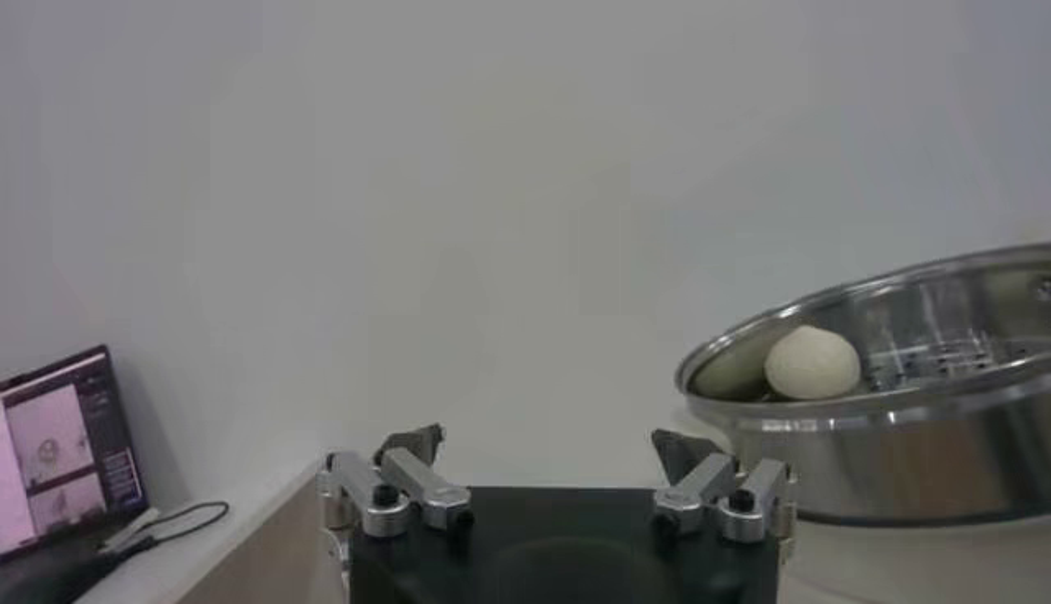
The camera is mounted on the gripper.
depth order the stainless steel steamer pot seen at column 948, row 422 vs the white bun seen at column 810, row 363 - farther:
white bun
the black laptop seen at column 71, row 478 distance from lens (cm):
76
